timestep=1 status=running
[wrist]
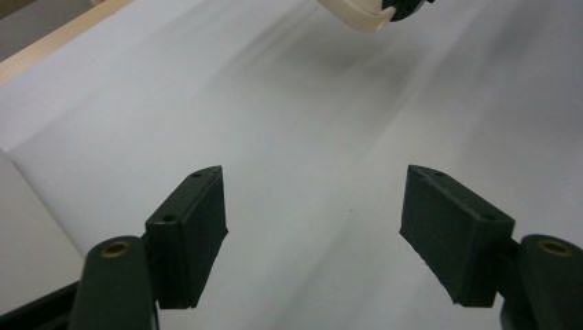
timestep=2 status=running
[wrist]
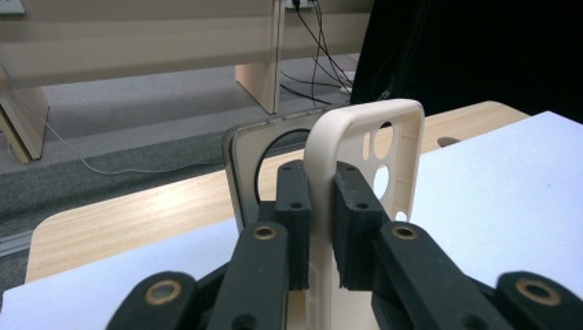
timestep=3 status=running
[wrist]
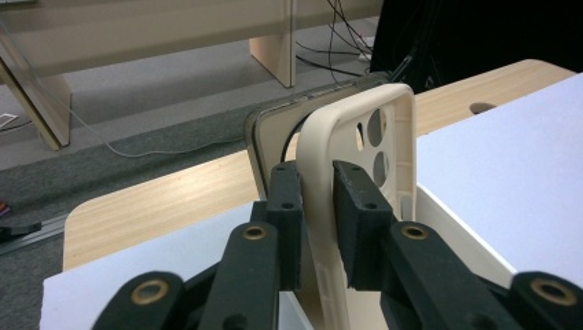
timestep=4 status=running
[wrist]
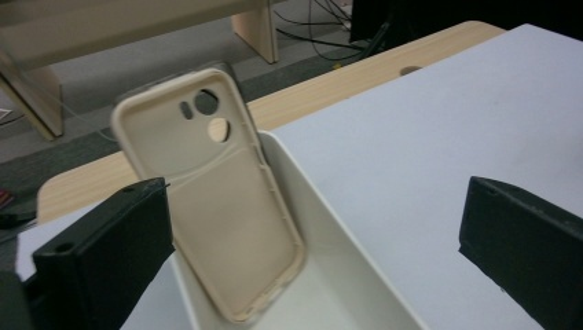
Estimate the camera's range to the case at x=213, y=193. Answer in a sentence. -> Seen from the camera, the case at x=213, y=193 lies at a depth of 0.210 m.
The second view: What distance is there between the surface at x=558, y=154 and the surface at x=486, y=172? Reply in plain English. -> Straight-line distance, the surface at x=558, y=154 to the surface at x=486, y=172: 0.151 m.
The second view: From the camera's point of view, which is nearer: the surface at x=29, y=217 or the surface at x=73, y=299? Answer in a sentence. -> Between the surface at x=73, y=299 and the surface at x=29, y=217, the nearer to the camera turns out to be the surface at x=73, y=299.
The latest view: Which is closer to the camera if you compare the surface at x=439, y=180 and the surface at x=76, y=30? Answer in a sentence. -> Between the surface at x=439, y=180 and the surface at x=76, y=30, the one that comes first in depth is the surface at x=439, y=180.
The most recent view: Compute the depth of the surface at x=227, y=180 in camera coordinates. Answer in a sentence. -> The surface at x=227, y=180 has a depth from the camera of 0.216 m.
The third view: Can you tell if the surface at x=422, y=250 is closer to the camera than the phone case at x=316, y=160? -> Yes.
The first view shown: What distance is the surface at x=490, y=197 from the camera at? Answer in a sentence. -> The image puts the surface at x=490, y=197 at a depth of 0.171 m.
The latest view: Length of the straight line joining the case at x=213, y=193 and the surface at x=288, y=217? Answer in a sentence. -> The 3D distance between the case at x=213, y=193 and the surface at x=288, y=217 comes to 0.065 m.
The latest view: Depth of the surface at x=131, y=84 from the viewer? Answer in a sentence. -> The surface at x=131, y=84 has a depth from the camera of 1.741 m.
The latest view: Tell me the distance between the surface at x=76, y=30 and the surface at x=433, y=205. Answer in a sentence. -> distance from the surface at x=76, y=30 to the surface at x=433, y=205 is roughly 1.533 m
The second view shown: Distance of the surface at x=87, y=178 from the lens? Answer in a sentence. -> Seen from the camera, the surface at x=87, y=178 lies at a depth of 1.288 m.
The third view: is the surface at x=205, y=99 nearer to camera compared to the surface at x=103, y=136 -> No.
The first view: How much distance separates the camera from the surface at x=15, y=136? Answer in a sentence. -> The surface at x=15, y=136 sits 0.250 m from the camera.
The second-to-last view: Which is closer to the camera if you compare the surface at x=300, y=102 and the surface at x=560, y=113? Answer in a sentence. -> In the comparison between the surface at x=300, y=102 and the surface at x=560, y=113, the closer to the camera is the surface at x=300, y=102.
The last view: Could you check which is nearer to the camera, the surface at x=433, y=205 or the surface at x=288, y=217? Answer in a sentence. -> From the camera's viewpoint, the closer of the surface at x=433, y=205 and the surface at x=288, y=217 is the surface at x=288, y=217.
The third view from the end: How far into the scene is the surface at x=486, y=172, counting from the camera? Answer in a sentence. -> The camera sees the surface at x=486, y=172 at a depth of 0.392 m.
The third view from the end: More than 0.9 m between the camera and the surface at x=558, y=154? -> No.
